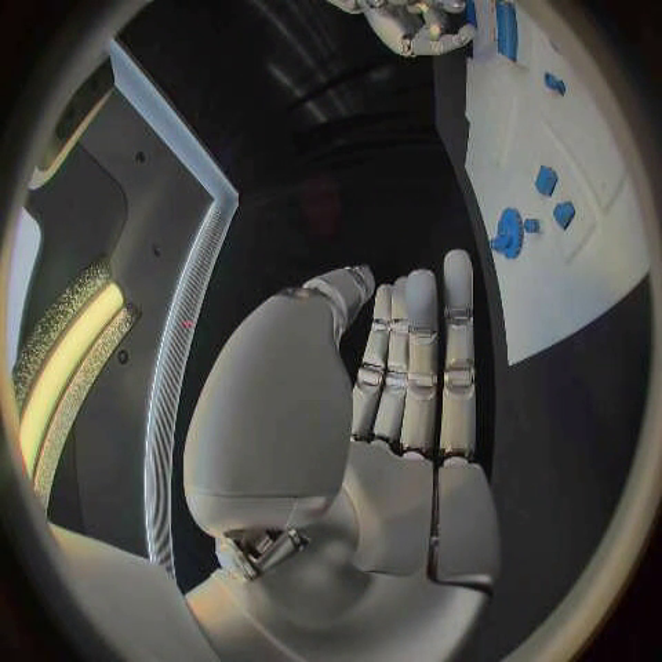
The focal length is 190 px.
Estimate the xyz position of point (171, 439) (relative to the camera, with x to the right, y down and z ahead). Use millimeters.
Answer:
(-1305, 709, 1096)

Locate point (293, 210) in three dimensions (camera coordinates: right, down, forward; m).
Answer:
(-0.246, -0.598, 1.070)

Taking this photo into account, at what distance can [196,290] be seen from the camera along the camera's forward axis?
1.309 m

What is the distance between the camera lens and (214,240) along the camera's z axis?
1407 mm

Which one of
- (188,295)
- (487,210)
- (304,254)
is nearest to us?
(487,210)

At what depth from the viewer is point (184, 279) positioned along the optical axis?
1.232m

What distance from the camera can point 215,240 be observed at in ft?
4.650

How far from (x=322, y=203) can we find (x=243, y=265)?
617mm

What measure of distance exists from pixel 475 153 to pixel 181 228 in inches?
73.87

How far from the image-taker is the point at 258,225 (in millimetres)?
1212

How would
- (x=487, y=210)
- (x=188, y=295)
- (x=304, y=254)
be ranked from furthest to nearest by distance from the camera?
1. (x=188, y=295)
2. (x=304, y=254)
3. (x=487, y=210)

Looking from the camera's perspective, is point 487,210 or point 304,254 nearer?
point 487,210

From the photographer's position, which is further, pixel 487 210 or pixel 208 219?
pixel 208 219

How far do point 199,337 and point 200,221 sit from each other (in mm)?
835

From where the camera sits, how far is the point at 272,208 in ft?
3.891

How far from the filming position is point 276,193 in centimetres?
122.5

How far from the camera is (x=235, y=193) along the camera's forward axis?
1559 millimetres

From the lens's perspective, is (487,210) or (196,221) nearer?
(487,210)

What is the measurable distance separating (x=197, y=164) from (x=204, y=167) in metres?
0.076

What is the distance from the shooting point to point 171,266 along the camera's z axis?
1154mm

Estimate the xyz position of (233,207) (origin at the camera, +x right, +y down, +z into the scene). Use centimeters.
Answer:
(-95.9, -95.5, 154.0)

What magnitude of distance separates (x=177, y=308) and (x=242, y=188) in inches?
44.24

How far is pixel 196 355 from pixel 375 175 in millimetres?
1524
